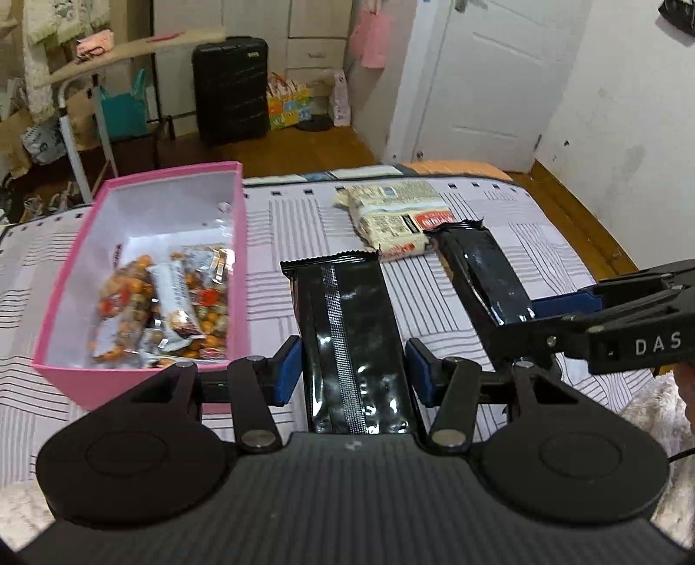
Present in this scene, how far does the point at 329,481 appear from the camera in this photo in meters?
0.05

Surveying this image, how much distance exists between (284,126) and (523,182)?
1.36m

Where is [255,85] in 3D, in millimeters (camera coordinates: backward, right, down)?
(-1291, -446, -852)

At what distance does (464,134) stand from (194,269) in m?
1.45

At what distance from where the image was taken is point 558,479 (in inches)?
1.62

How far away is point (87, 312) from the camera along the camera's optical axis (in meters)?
0.28

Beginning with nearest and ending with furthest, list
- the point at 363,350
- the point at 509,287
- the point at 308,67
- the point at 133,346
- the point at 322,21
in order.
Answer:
the point at 363,350, the point at 509,287, the point at 133,346, the point at 322,21, the point at 308,67

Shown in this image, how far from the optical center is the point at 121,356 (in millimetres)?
252

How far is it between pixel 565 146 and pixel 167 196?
1.84m

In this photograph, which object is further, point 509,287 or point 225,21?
point 225,21

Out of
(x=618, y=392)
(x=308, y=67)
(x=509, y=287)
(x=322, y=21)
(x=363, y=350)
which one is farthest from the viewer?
(x=308, y=67)

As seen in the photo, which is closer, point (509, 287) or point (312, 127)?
point (509, 287)

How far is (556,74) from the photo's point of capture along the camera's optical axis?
120.5 centimetres

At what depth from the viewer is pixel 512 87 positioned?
1.25m

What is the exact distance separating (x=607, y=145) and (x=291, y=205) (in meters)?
1.58

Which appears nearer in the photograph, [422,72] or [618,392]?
[618,392]

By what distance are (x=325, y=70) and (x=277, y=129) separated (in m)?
0.43

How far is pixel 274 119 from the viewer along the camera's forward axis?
154.9 centimetres

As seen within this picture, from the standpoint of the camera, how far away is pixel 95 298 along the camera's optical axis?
0.30 metres

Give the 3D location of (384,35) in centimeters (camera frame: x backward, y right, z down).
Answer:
(-112.3, 14.1, -99.7)

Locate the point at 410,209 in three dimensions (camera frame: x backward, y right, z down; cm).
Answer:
(-45.4, 8.4, -8.6)

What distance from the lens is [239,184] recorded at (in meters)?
0.36

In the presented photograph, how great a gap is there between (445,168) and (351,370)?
0.61 metres
